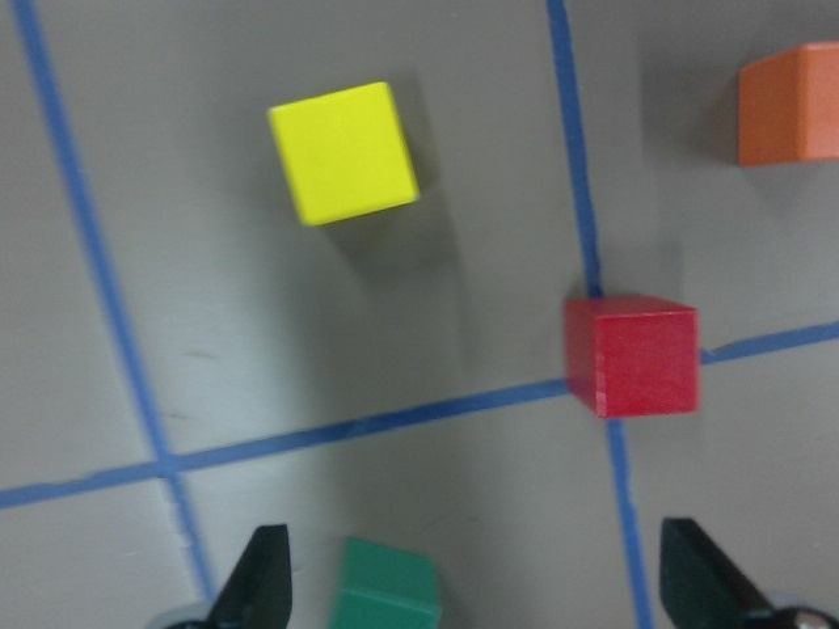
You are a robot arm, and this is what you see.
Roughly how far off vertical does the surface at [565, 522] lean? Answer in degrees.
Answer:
90
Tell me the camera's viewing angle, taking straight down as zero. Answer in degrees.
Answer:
10
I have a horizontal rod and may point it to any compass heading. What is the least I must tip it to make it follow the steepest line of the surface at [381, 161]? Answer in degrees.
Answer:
1
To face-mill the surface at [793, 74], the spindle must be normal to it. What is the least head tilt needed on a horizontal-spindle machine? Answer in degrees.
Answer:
10
